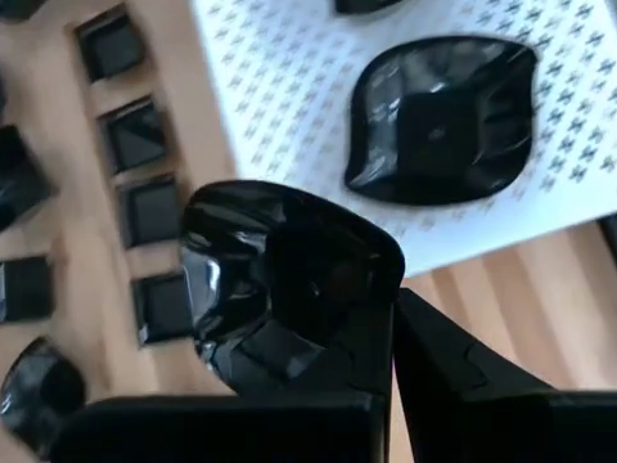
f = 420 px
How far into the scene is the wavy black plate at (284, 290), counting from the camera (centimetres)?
12.0 centimeters

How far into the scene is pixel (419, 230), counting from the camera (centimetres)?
21.7 centimeters

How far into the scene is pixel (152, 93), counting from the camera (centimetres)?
42.6 centimeters

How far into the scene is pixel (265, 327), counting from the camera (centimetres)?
12.2 centimeters

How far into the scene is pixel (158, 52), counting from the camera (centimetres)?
42.9 centimeters

